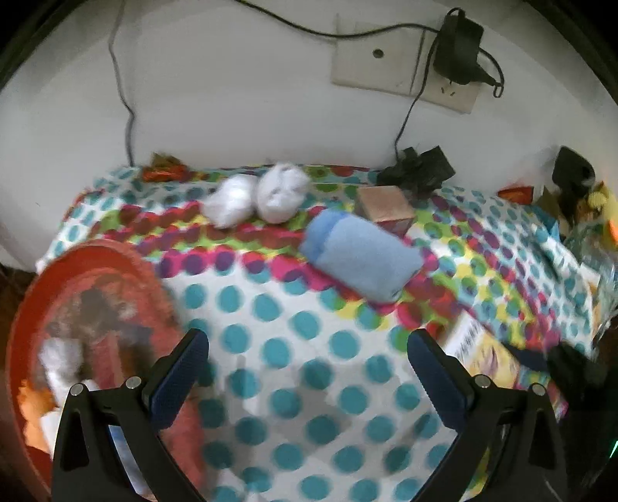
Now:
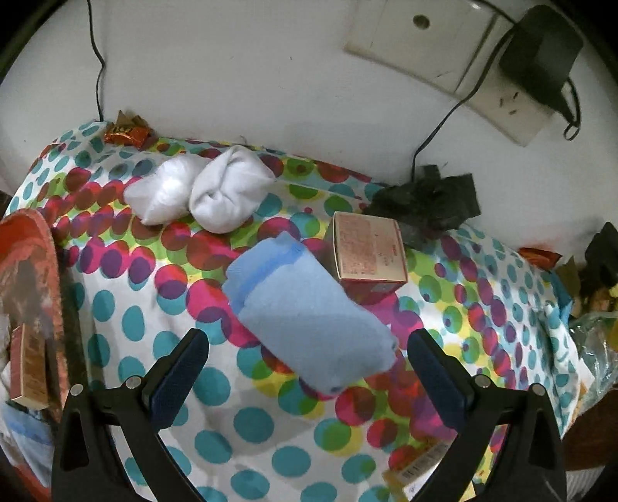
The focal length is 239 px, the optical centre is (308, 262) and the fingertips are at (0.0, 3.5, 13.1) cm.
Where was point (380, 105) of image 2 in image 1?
[364, 116]
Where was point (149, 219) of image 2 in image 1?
[225, 223]
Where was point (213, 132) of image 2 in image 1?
[242, 159]
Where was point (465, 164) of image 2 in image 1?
[432, 140]
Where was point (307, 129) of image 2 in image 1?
[316, 144]
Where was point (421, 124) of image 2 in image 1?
[395, 122]
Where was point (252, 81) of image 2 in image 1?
[271, 116]
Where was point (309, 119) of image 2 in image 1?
[318, 136]
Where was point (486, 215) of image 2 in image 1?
[460, 173]
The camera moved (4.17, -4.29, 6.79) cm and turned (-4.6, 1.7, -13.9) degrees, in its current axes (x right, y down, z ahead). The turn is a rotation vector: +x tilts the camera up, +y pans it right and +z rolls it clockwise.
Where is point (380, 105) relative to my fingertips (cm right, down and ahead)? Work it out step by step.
Same point in image 1: (364, 116)
Lens distortion: too large to triangulate
Estimated depth ≈ 15.0 cm
Right of the camera ≈ 5.6 cm
Down from the camera ≈ -12.2 cm
From the fingertips = (right, down, depth) − fingertips = (5.6, -12.2, 15.0) − (0.0, 3.5, 13.1) = (5.6, -15.7, 1.9) cm
Between the fingers? no
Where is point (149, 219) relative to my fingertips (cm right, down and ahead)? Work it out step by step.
Same point in image 1: (225, 223)
Lens distortion: too large to triangulate
Estimated depth ≈ 14.4 cm
Right of the camera ≈ -11.6 cm
Down from the camera ≈ -3.1 cm
From the fingertips = (right, down, depth) − fingertips = (-11.6, -3.1, 14.4) − (0.0, 3.5, 13.1) = (-11.6, -6.6, 1.3) cm
Between the fingers? no
